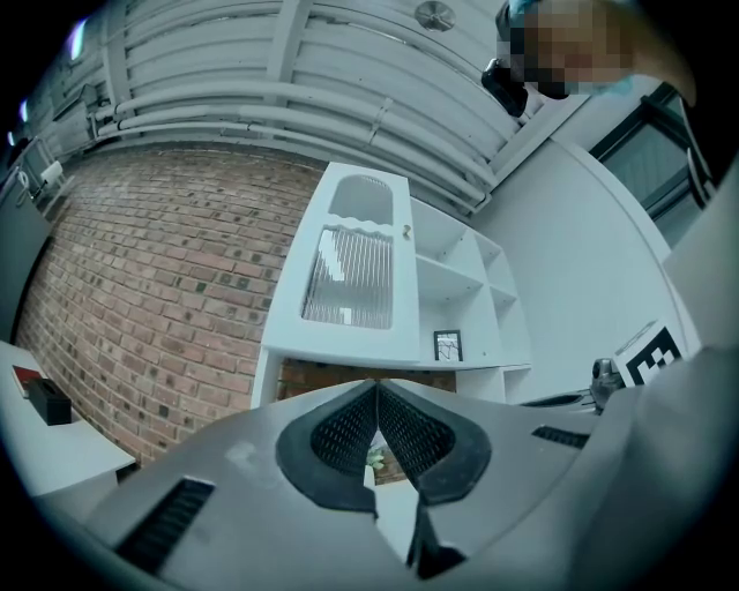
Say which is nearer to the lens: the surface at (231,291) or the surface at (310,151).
The surface at (231,291).
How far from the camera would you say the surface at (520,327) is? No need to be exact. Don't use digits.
Six hundred eighty millimetres.
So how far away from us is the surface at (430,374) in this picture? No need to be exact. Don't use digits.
Seven hundred fifteen millimetres.
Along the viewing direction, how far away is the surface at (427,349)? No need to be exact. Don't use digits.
Six hundred eighty-four millimetres.
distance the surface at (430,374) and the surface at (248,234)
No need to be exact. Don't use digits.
One thousand six millimetres.
